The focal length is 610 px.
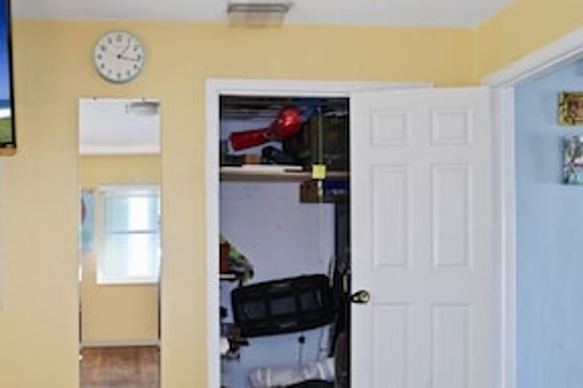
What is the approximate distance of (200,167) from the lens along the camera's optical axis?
3684mm

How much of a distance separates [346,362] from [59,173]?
86.9 inches

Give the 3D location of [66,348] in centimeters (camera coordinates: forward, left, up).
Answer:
(337, 134, -92)

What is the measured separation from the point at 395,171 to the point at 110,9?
1940 millimetres

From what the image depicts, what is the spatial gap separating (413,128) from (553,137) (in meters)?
0.96

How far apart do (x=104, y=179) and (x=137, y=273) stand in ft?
1.98

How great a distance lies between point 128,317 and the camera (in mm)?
3510

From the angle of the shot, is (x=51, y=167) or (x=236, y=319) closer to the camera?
(x=51, y=167)

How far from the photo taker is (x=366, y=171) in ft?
12.7

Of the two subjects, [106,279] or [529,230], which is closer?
[106,279]

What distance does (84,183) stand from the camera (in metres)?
3.51

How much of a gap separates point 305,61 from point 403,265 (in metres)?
1.37

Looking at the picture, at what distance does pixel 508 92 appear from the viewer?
4.03m

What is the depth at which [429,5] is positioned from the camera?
3774 mm

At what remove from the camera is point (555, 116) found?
4296 millimetres

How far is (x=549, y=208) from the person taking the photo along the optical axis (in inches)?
167

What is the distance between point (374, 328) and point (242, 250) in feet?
3.76

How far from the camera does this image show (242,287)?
430cm

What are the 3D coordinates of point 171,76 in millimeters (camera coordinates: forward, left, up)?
(3675, 741, 715)

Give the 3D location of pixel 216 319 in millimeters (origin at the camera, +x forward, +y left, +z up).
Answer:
(3634, 465, -767)
